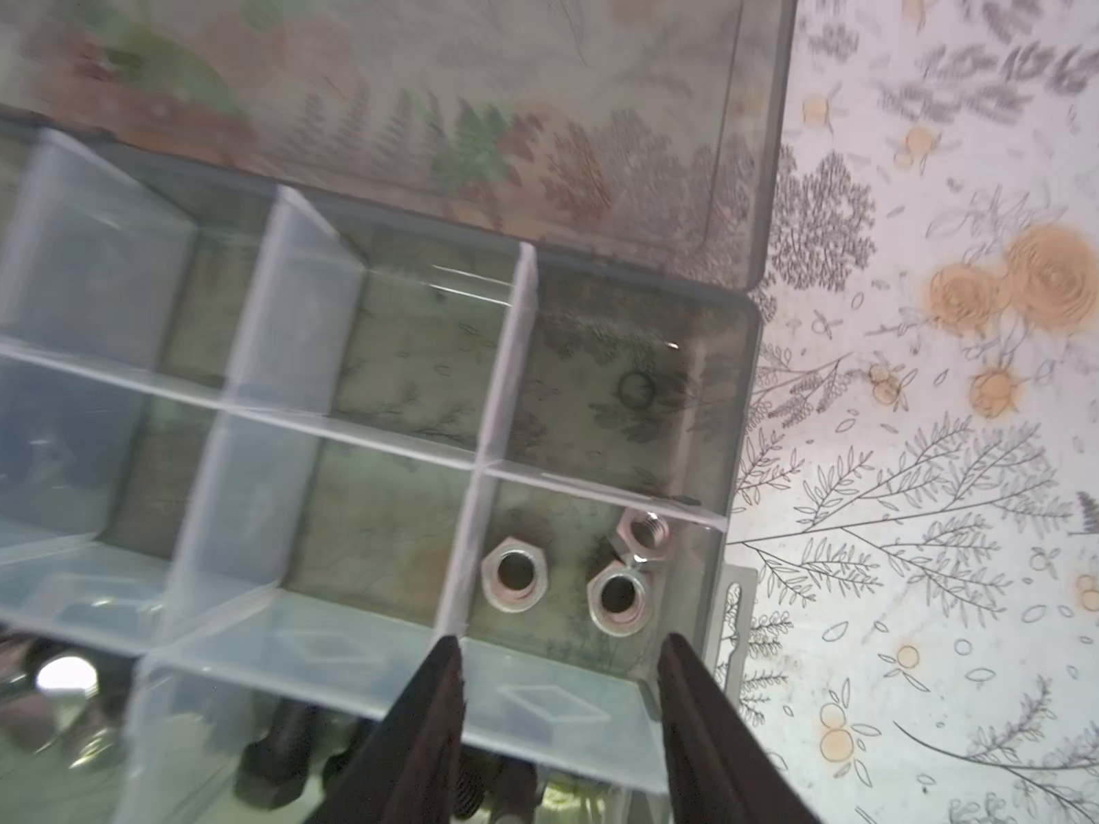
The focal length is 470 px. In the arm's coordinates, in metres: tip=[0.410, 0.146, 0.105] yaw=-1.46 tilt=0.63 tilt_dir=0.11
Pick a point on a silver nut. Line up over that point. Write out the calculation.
Silver nut: at (516, 576)
Where the gripper would land: (557, 577)
Offset right in the picture ≈ -0.016 m
Offset up in the picture ≈ 0.001 m
Picture right, in the arm's axes = (cos(yaw), sin(yaw)) = (cos(-1.46), sin(-1.46)) = (0.111, -0.994)
Picture up, in the arm's axes = (-sin(yaw), cos(yaw)) = (0.994, 0.111)
Move = offset right × picture right + offset up × picture up = -0.016 × (0.111, -0.994) + 0.001 × (0.994, 0.111) = (-0.001, 0.016) m
New position = tip + move = (0.410, 0.146) + (-0.001, 0.016) = (0.409, 0.162) m
Length of the move = √((-0.001)² + 0.016²) = 0.016 m
Lined up already (within 0.02 m)? 0.016 < 0.02, so yes
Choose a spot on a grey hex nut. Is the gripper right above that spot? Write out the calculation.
Grey hex nut: at (639, 539)
Where the gripper would land: (557, 577)
Offset right in the picture ≈ 0.032 m
Offset up in the picture ≈ 0.015 m
Picture right, in the arm's axes = (cos(yaw), sin(yaw)) = (cos(-1.46), sin(-1.46)) = (0.111, -0.994)
Picture up, in the arm's axes = (-sin(yaw), cos(yaw)) = (0.994, 0.111)
Move = offset right × picture right + offset up × picture up = 0.032 × (0.111, -0.994) + 0.015 × (0.994, 0.111) = (0.018, -0.030) m
New position = tip + move = (0.410, 0.146) + (0.018, -0.030) = (0.428, 0.116) m
Length of the move = √(0.018² + (-0.030)²) = 0.035 m
Lined up (within 0.02 m)? 0.035 ≥ 0.02, so no
